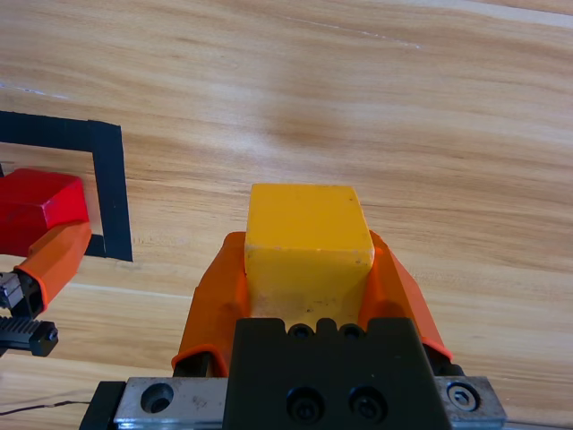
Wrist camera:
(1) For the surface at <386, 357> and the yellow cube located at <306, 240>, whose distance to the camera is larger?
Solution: The yellow cube located at <306, 240> is the farther one.
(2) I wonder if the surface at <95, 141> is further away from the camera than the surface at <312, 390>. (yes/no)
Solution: yes
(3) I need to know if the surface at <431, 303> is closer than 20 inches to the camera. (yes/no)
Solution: yes
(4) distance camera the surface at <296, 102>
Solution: Approximately 8.1 inches.
